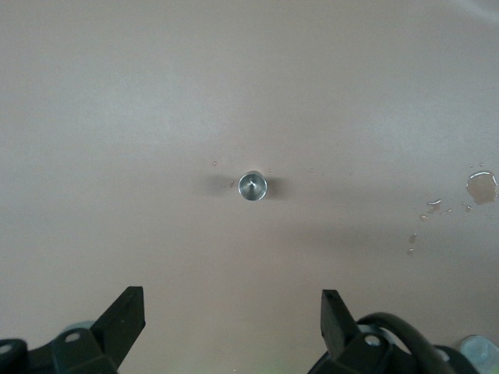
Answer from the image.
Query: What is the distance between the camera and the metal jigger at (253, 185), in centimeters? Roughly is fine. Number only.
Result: 53
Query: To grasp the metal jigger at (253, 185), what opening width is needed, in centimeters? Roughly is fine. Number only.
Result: 5
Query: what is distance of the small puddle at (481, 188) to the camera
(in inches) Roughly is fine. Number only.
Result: 25
